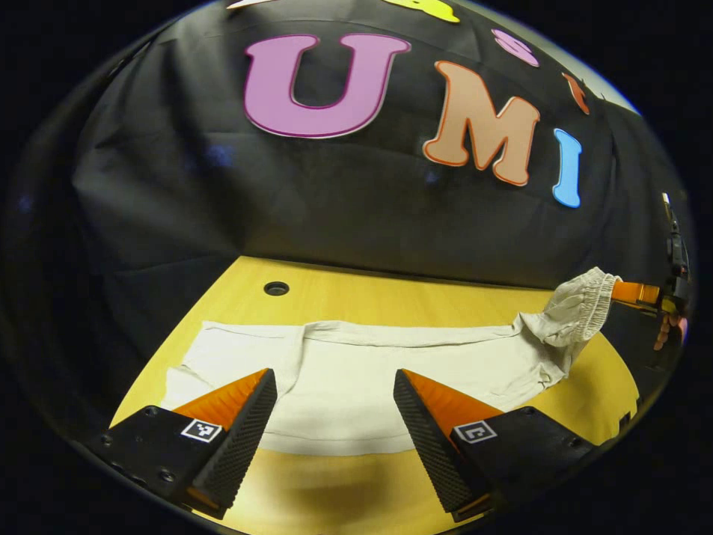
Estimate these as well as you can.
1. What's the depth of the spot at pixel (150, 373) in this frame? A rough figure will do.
Depth: 21cm.
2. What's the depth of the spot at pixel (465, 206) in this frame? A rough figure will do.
Depth: 49cm.
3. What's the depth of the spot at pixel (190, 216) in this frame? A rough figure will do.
Depth: 44cm.
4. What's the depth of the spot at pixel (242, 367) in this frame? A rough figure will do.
Depth: 27cm.
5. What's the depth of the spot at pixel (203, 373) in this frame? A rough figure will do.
Depth: 24cm.
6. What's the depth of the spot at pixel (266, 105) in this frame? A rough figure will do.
Depth: 33cm.
